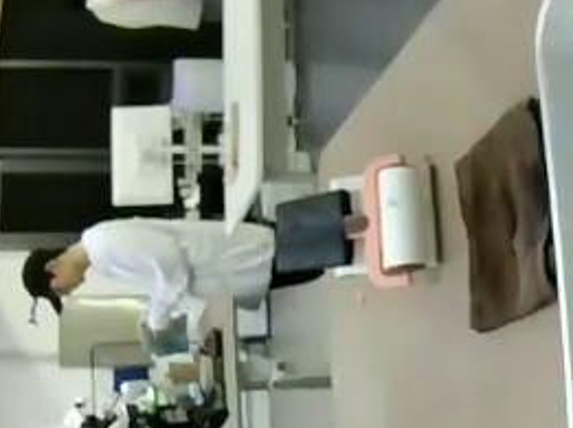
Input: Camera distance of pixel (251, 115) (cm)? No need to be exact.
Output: 213 cm.
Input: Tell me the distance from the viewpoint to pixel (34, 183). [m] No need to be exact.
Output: 6.67 m.
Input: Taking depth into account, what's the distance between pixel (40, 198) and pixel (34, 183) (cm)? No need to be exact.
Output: 15 cm.
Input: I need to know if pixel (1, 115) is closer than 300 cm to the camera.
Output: No.
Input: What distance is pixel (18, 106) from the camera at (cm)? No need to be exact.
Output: 673 cm.
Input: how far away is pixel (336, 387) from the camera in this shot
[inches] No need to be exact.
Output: 47 in.
